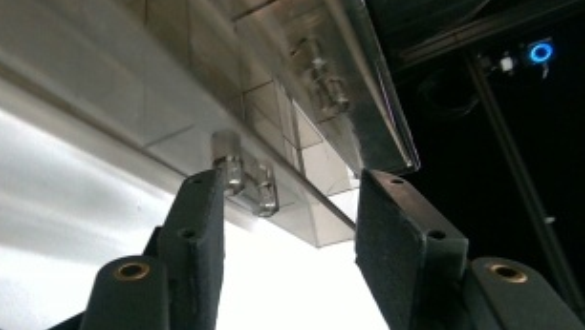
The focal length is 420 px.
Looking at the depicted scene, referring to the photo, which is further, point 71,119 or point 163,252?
point 71,119

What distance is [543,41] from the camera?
1.525 metres

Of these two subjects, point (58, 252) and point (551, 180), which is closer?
point (58, 252)

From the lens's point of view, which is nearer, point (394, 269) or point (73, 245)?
point (394, 269)

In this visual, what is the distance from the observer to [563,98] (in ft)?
4.776

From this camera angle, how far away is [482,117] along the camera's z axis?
1.537 m

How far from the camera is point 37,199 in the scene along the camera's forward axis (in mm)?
128

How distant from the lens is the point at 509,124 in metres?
1.500

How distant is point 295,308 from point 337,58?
198 millimetres

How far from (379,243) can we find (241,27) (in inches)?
3.13

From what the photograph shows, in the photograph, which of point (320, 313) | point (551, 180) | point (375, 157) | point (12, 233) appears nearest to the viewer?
point (12, 233)

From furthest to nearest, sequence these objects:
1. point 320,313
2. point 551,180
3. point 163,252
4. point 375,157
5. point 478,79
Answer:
point 478,79 → point 551,180 → point 320,313 → point 375,157 → point 163,252

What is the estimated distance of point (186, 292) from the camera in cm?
7.5

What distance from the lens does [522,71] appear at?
1536mm

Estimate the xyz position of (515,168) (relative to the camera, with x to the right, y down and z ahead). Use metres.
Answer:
(0.723, 0.014, 1.417)

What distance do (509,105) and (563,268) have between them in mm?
573

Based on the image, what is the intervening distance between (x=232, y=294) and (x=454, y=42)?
1512 millimetres

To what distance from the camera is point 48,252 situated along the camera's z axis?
4.94 inches

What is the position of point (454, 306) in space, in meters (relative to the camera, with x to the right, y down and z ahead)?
(0.030, 0.026, 0.078)

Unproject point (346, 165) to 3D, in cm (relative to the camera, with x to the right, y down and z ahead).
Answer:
(2.8, 0.0, 22.4)

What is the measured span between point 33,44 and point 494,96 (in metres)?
1.656

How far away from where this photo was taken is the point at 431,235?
0.255 ft

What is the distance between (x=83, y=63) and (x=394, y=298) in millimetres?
115
